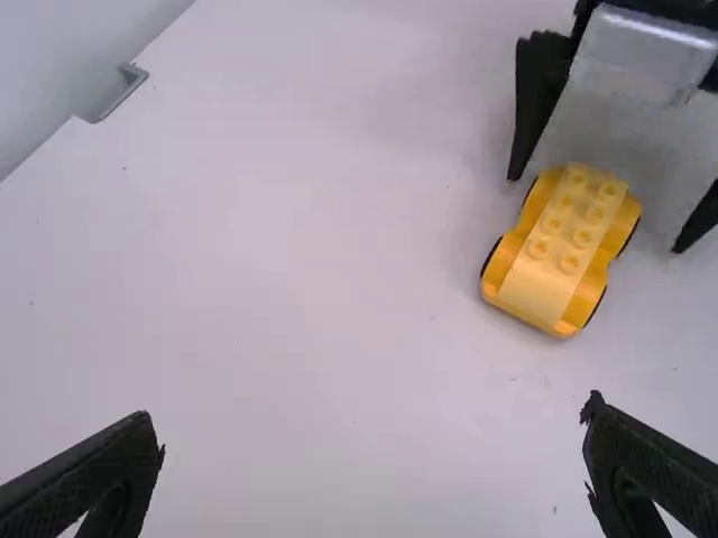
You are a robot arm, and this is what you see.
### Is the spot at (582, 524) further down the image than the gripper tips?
Yes.

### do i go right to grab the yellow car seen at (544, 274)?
yes

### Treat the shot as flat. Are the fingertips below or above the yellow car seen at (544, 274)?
Below.

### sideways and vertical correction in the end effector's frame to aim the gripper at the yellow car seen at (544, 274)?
8.4 centimetres to the right / 2.0 centimetres down.

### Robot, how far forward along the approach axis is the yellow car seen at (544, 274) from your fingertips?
Approx. 11.9 centimetres.

